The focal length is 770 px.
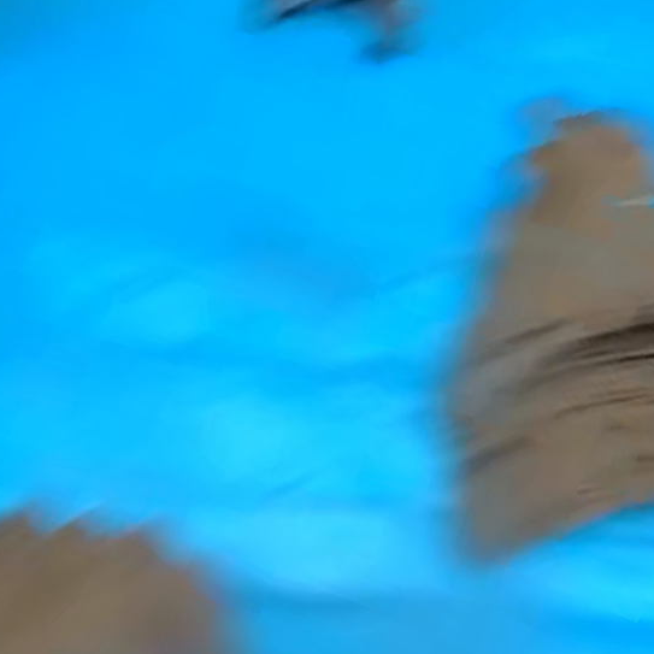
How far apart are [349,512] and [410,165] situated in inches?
18.68

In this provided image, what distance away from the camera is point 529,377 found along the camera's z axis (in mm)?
370

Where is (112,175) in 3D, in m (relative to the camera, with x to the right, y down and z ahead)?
(-0.185, -0.131, 0.657)

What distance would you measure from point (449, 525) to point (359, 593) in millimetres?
60

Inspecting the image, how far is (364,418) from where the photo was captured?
0.46 m

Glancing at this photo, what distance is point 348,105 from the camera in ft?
2.50

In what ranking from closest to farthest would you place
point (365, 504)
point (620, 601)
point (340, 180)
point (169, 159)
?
point (620, 601)
point (365, 504)
point (169, 159)
point (340, 180)

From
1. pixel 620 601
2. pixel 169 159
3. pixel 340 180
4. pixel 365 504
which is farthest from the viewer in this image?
pixel 340 180

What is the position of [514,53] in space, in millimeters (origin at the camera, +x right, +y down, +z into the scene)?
(199, -289, 798)

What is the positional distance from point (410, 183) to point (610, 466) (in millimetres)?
491

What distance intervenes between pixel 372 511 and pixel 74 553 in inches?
6.49

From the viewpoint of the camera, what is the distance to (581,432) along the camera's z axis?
36.5 cm

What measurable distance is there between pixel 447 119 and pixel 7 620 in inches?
25.77

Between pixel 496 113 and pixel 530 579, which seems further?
pixel 496 113

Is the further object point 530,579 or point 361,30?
point 361,30

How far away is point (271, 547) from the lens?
39.0 centimetres

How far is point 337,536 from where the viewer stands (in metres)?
0.40

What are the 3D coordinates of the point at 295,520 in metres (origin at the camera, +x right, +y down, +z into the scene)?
(-0.016, 0.102, 0.407)

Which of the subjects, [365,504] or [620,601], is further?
[365,504]

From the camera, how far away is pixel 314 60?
749 millimetres

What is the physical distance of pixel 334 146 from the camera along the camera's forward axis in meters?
0.77

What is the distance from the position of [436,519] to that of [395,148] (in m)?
0.48

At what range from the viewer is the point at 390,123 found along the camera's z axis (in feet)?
2.56
